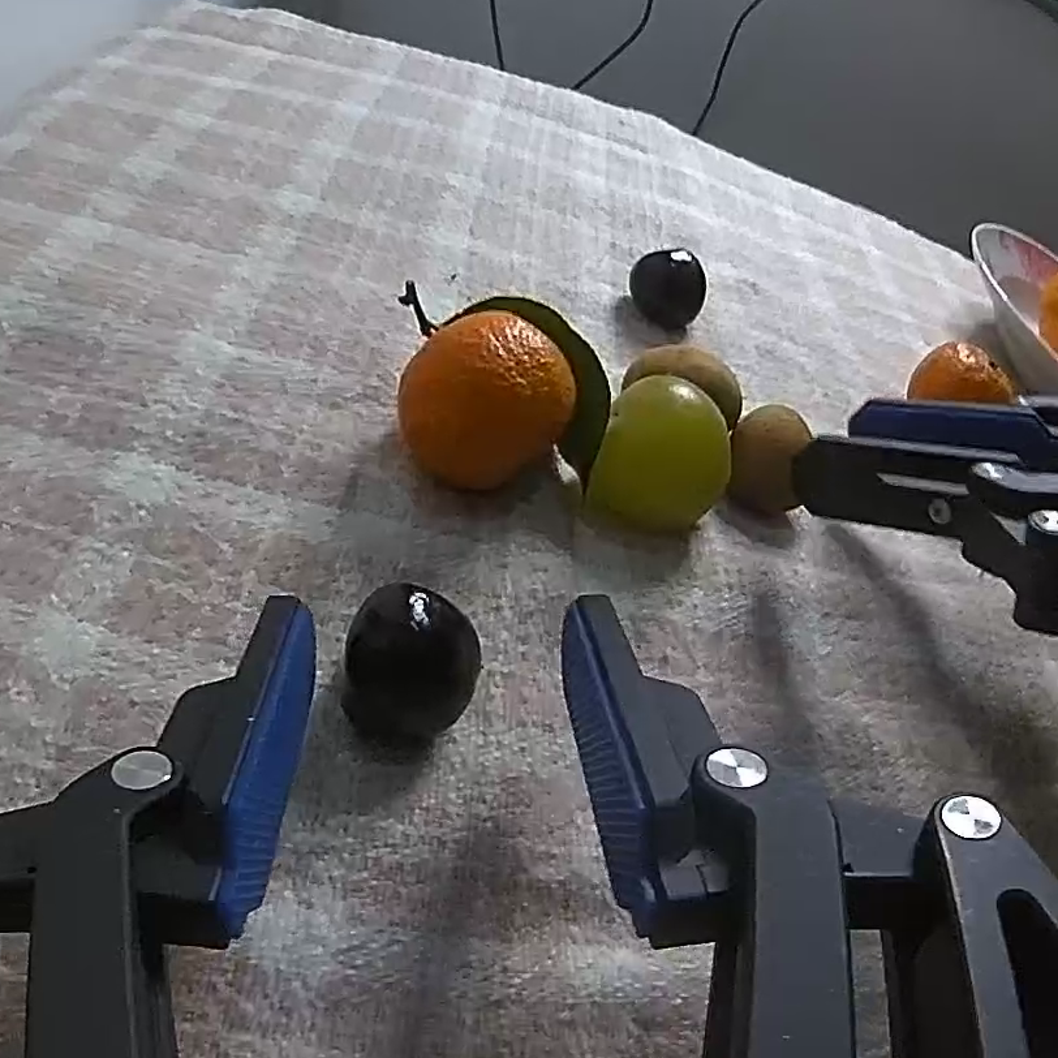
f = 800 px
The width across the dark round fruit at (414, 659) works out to 2.1cm.
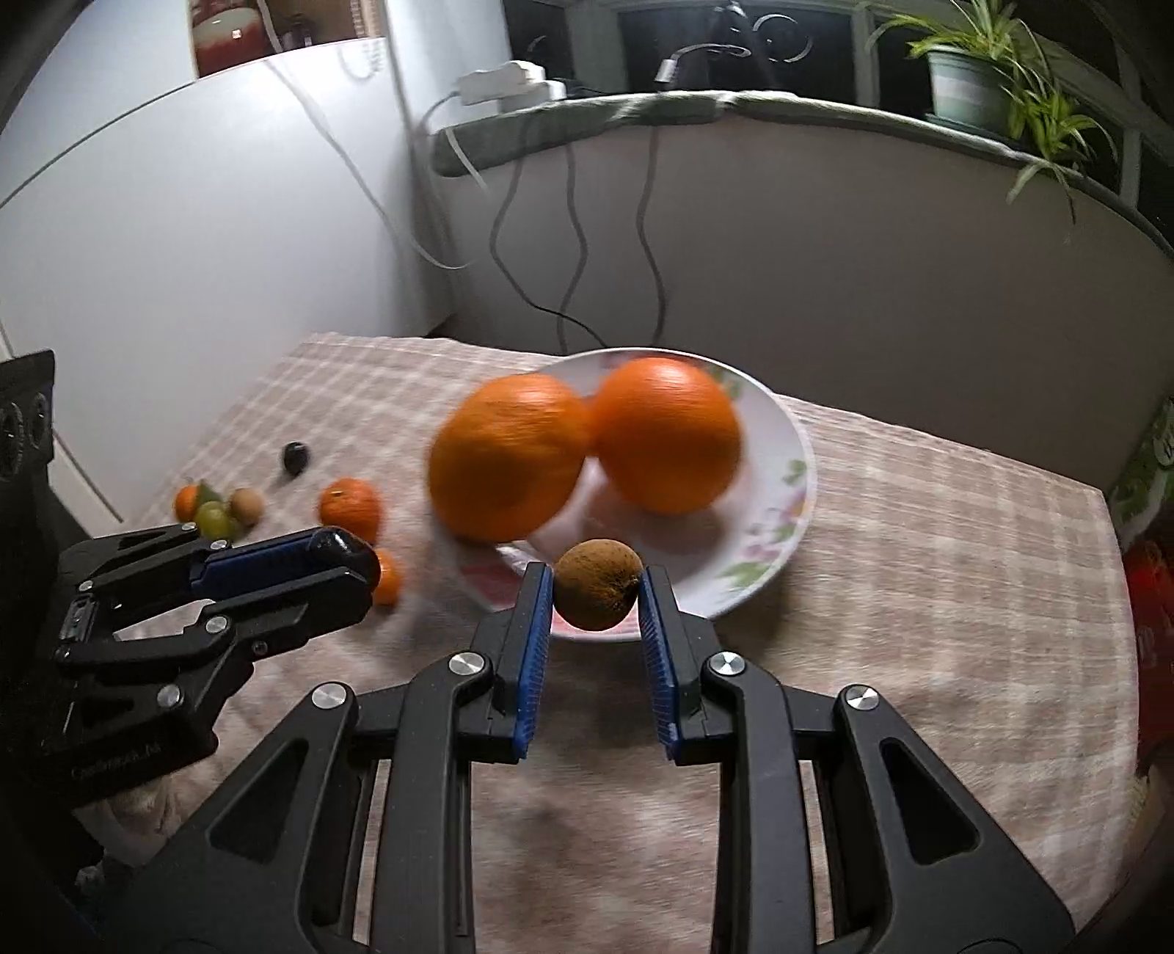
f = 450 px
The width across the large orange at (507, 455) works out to 7.1cm.
